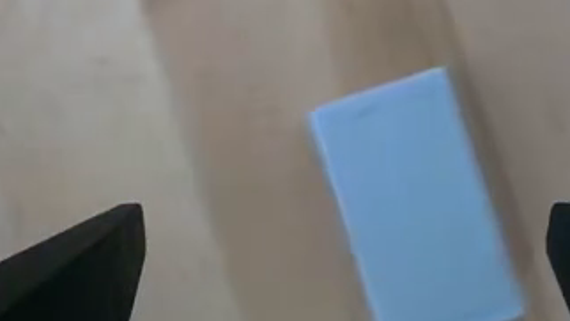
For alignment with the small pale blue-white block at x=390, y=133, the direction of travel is right.
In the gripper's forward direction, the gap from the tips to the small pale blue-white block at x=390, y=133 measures 24 millimeters.
